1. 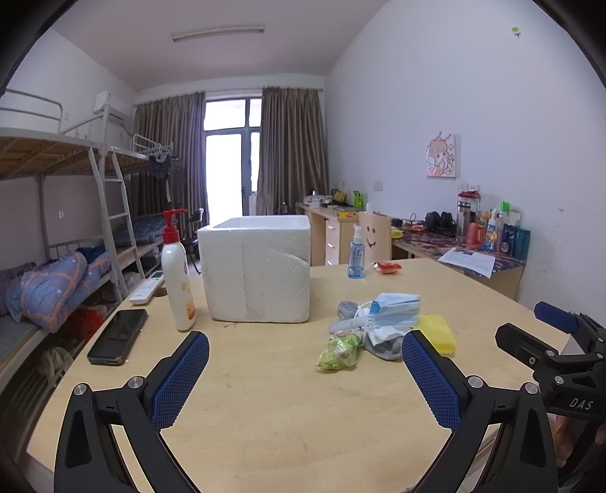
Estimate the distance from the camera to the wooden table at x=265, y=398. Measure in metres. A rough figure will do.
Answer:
0.2 metres.
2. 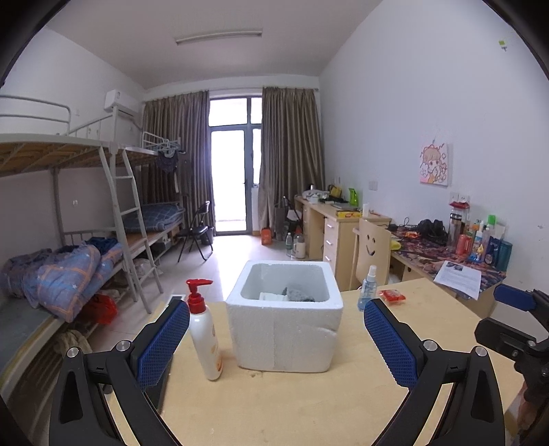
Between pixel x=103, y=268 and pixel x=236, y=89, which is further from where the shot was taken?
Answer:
Pixel x=236, y=89.
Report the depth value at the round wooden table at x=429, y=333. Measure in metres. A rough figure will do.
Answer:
0.4 metres.
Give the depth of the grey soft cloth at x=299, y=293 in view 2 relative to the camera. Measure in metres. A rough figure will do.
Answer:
0.4 metres.
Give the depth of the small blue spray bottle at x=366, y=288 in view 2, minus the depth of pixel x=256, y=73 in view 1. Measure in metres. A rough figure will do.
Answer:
-2.4 metres.
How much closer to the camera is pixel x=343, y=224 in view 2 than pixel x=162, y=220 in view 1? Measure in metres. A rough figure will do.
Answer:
1.2 metres.
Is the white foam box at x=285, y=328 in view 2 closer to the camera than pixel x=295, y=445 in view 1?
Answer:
No.
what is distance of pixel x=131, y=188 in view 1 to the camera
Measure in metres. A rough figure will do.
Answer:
3.0 metres.
